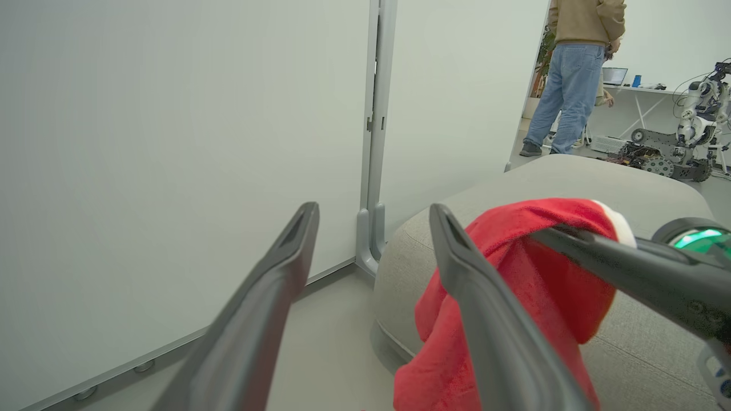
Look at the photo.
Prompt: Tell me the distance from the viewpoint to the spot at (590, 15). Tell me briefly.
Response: Looking through the camera, the spot at (590, 15) is about 1796 millimetres away.

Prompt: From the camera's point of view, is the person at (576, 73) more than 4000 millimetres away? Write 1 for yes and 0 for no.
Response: 0

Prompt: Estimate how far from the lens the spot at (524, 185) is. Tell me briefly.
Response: In camera coordinates, the spot at (524, 185) has a depth of 684 millimetres.

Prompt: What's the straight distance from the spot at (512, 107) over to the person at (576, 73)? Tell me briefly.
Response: Straight-line distance, the spot at (512, 107) to the person at (576, 73): 1127 millimetres.

